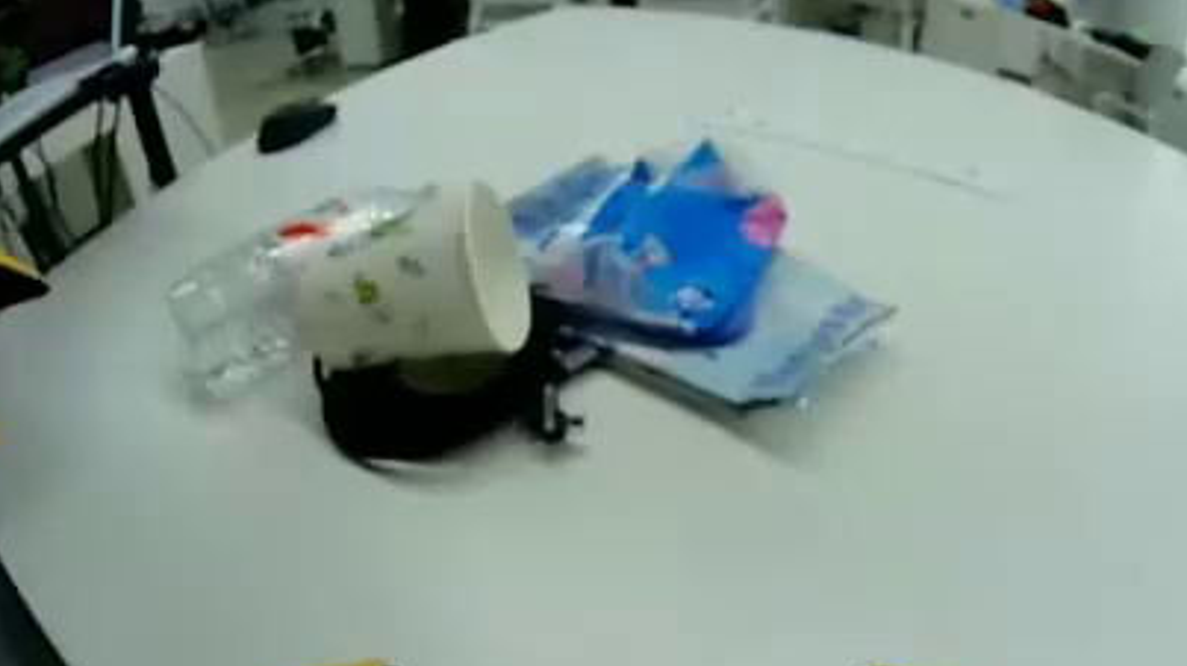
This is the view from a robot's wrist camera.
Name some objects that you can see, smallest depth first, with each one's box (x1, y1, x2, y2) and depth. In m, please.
1. white paper cup: [295, 183, 530, 368]; 0.214 m
2. black strap: [315, 298, 607, 463]; 0.249 m
3. clear plastic bottle: [168, 230, 292, 401]; 0.252 m
4. light blue plastic packet: [610, 250, 895, 410]; 0.278 m
5. blue plastic package: [513, 141, 786, 345]; 0.321 m
6. black computer mouse: [256, 100, 336, 153]; 0.513 m

